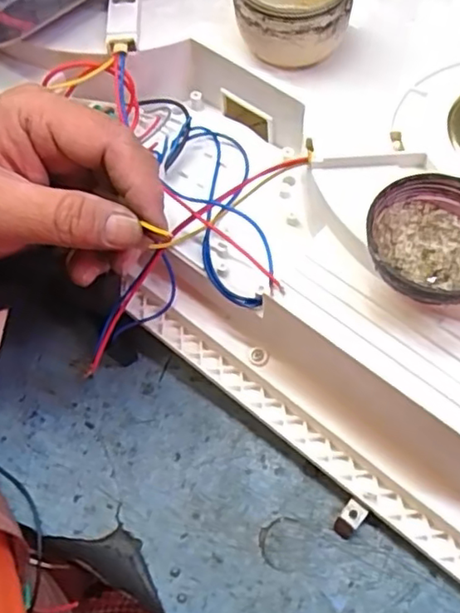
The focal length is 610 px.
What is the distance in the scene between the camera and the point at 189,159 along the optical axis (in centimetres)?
37.2

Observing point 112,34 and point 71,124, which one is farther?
point 112,34

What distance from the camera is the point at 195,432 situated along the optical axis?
1.148 ft

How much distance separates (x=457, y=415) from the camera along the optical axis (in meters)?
0.253

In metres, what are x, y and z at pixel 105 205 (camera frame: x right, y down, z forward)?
(-0.054, -0.045, 0.276)

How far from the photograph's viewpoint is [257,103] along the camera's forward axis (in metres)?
0.352

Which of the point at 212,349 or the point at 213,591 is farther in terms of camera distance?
the point at 212,349

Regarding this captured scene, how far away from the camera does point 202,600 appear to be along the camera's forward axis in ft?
1.000

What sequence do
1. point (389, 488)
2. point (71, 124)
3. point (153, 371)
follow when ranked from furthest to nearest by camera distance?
point (153, 371) > point (389, 488) > point (71, 124)

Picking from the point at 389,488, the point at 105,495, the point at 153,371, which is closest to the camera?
the point at 389,488

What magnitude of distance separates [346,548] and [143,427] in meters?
0.128

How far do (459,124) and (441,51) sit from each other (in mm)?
65

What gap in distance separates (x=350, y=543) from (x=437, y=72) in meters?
0.261

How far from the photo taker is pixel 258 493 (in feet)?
1.077

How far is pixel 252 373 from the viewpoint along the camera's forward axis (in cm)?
33.6

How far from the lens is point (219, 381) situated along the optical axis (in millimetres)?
343

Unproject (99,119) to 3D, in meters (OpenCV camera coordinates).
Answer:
(-0.056, -0.082, 0.271)

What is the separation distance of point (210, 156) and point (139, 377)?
13.9 cm

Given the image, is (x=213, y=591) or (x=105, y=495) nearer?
(x=213, y=591)

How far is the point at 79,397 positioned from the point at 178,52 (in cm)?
21.2

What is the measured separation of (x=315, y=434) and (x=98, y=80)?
0.235 metres

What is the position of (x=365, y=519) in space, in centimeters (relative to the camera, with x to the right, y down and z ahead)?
(6.9, 10.7, 30.9)

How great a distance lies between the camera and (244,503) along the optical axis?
326mm
